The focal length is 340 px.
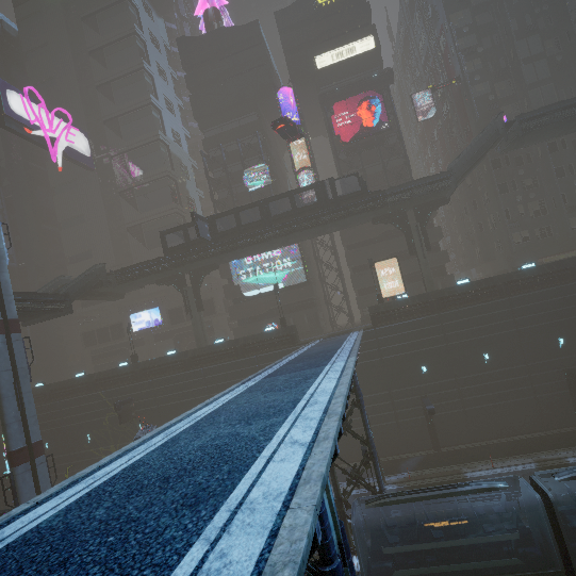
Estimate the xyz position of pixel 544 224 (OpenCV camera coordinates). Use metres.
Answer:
(30.08, -7.38, 38.77)

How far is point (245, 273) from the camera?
151 ft

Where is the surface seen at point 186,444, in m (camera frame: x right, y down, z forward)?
(-1.95, 3.06, 6.57)

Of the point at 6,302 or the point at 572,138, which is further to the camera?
the point at 572,138

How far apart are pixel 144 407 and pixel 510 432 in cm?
3597

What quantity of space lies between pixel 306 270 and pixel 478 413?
2491cm

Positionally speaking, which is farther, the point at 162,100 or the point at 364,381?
the point at 162,100

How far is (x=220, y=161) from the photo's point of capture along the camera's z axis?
49.3 metres

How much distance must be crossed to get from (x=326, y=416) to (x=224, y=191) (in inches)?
1849

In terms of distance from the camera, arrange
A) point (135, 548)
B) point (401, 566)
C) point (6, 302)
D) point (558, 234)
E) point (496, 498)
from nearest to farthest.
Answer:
point (135, 548) → point (401, 566) → point (496, 498) → point (6, 302) → point (558, 234)

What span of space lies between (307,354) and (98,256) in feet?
163

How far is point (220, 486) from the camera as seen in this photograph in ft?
13.8

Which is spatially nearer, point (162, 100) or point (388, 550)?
point (388, 550)

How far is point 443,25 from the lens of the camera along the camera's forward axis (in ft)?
141

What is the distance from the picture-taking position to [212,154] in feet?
164

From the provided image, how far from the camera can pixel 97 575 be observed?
2.97 m

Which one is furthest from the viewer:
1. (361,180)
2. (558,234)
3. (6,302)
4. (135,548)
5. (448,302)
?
(558,234)

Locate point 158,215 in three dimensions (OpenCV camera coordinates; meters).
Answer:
(-20.10, -11.09, 55.12)

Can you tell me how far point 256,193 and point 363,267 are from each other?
1790 cm

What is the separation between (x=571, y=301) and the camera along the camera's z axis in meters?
27.9

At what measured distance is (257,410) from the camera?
805cm

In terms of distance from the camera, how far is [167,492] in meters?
4.44

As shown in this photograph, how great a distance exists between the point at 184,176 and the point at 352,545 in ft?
193
